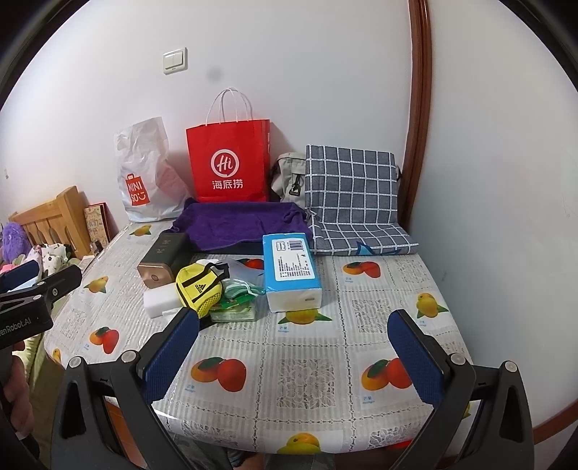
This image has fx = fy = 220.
Looking through the camera, the brown box at (163, 259) is about thirty-seven centimetres away.
In this image, the depth of the white sponge block at (159, 302) is roughly thirty-three centimetres.
From the camera's viewpoint, the closer of the spot at (171, 413) and the purple towel at (238, 224) is the spot at (171, 413).
